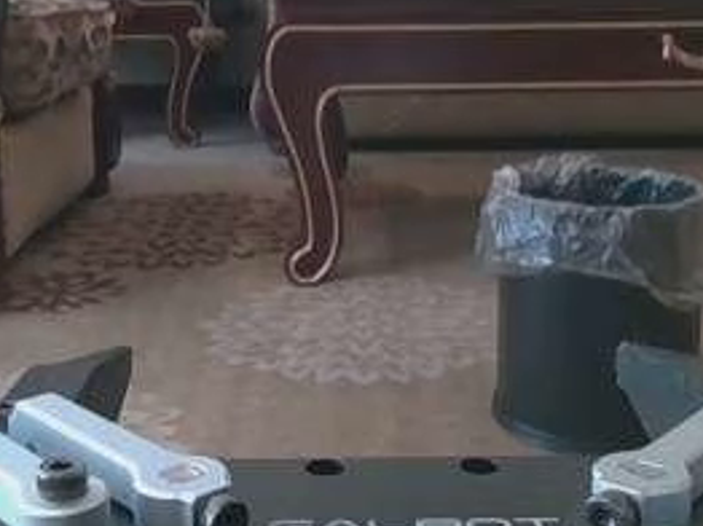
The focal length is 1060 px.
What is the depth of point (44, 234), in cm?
205.7
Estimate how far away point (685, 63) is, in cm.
166.0
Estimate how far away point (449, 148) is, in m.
2.894
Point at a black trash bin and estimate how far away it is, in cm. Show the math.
Pixel: (602, 256)
Opposite edges: (500, 304), (701, 304)
Span in the image = 701 − 500 = 201 px
Actual span ≈ 20.5 cm
Depth = focal length × actual span / span in the image = 1060 × 20.5 / 201 = 108.1 cm
